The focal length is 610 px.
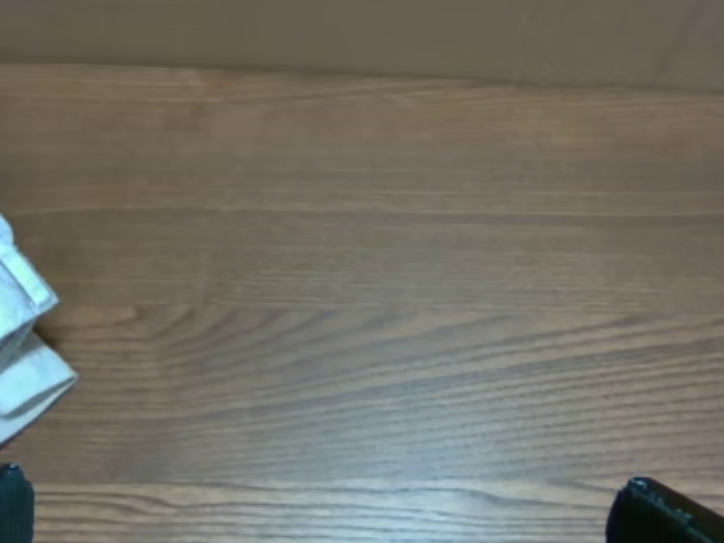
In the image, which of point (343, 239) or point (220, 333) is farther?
point (343, 239)

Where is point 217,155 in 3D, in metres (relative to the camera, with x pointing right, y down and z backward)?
(-0.121, -0.097, -0.505)

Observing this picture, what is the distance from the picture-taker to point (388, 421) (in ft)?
1.304

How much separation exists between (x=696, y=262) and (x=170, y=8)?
48.2 cm

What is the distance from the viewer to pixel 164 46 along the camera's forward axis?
54.3 centimetres

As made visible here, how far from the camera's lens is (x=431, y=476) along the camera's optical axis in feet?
1.252

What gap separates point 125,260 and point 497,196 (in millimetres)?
301

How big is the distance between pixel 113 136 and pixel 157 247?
123mm

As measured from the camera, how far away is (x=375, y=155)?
52.5 cm

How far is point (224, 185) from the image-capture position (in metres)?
0.489

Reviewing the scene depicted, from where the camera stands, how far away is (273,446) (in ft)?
1.244

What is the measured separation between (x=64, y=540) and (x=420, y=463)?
0.215 m

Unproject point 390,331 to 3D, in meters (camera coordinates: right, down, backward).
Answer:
(0.019, 0.043, -0.434)

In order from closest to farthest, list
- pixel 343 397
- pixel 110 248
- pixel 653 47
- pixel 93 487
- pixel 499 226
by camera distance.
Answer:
pixel 93 487 → pixel 343 397 → pixel 110 248 → pixel 499 226 → pixel 653 47

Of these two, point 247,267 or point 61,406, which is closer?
point 61,406

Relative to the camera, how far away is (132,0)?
504 mm

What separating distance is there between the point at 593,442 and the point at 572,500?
0.142 feet

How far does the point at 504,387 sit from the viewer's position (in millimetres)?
421

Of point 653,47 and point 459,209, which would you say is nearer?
point 459,209

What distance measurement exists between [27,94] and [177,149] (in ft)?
0.491

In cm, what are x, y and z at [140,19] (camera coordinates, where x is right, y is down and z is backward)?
(-19.2, -21.8, -52.0)

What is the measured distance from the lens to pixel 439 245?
1.579 feet

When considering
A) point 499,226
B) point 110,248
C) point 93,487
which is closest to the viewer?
point 93,487
